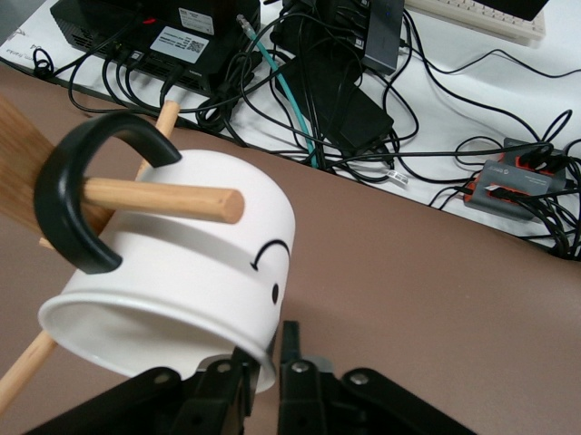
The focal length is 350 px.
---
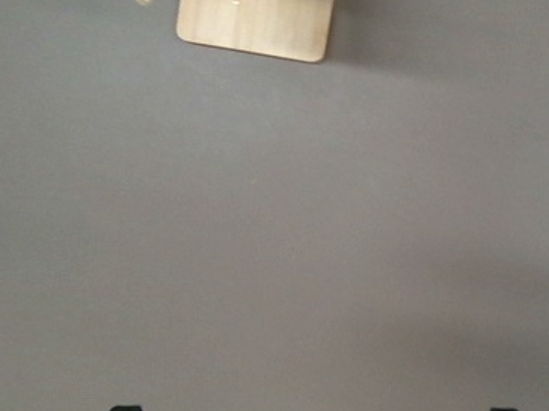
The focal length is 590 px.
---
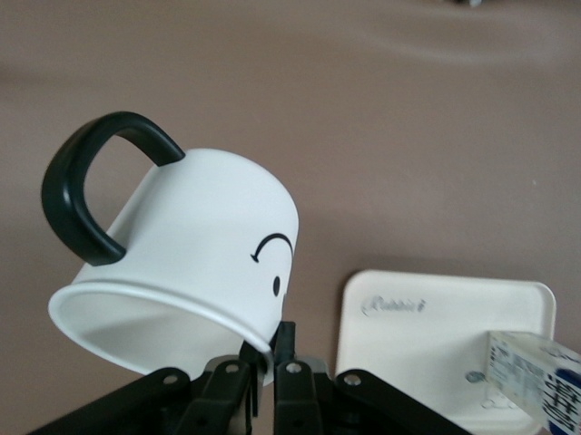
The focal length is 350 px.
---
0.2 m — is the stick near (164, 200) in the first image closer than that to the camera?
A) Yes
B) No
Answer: A) Yes
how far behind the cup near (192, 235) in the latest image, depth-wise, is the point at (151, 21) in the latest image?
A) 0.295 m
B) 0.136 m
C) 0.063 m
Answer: A) 0.295 m
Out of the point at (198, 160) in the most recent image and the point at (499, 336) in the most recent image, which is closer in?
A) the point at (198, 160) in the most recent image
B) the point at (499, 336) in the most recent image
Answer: A) the point at (198, 160) in the most recent image
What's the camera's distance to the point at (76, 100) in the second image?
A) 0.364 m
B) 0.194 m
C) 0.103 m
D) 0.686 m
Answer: D) 0.686 m
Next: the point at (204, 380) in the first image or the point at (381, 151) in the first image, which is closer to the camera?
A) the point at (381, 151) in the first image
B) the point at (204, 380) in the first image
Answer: B) the point at (204, 380) in the first image
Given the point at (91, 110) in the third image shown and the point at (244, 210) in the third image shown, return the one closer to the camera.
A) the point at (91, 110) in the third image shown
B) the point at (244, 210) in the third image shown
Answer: B) the point at (244, 210) in the third image shown
